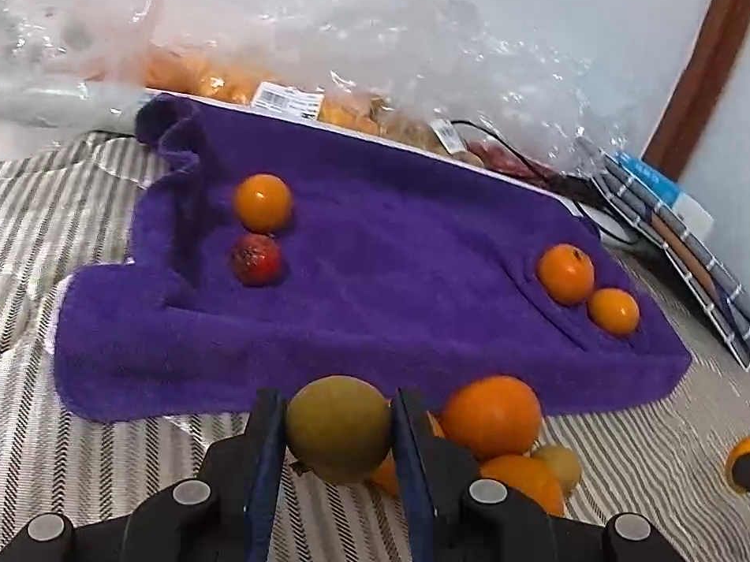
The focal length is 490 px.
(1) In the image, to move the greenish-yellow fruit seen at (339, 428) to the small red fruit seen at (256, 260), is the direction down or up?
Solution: Up.
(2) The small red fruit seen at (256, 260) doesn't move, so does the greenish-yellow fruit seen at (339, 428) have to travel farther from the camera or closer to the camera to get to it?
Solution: Farther.
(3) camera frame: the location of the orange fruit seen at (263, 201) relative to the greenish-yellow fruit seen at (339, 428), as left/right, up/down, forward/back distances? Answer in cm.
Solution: Left 3.9 centimetres, then up 7.4 centimetres, then forward 14.3 centimetres.
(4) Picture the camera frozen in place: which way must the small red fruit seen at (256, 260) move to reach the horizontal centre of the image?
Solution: Right.
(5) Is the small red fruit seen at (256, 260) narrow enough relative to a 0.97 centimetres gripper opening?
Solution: No.
